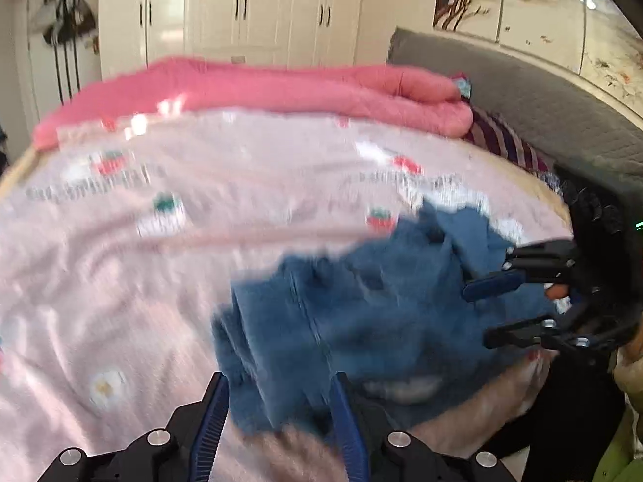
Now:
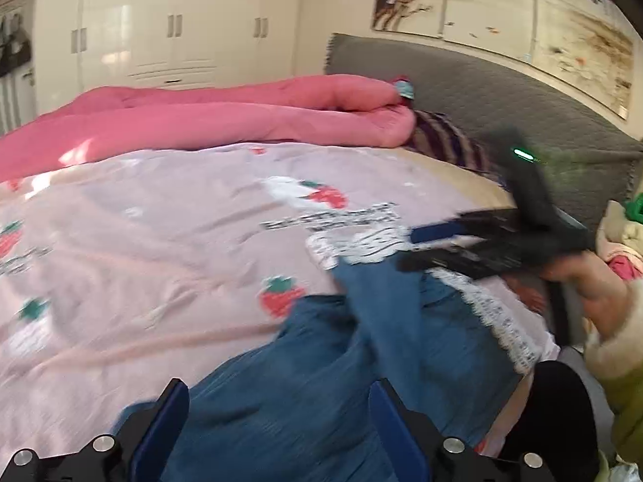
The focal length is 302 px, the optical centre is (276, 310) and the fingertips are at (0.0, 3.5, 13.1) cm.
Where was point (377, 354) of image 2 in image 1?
[460, 250]
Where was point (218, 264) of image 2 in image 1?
[329, 193]
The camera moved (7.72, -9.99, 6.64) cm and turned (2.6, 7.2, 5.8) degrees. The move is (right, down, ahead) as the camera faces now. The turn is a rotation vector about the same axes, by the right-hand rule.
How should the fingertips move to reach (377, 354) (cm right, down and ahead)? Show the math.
Same point in image 1: (460, 250)
Lens distortion: too large to triangulate
Estimated depth: about 24.9 cm
Right of the camera: about 8.7 cm
Down from the camera: about 3.9 cm
Offset = (right, down, depth) - fingertips = (8.7, 3.9, 24.9) - (0.0, 3.5, 13.1) = (8.7, 0.4, 11.8) cm
Between the fingers? no
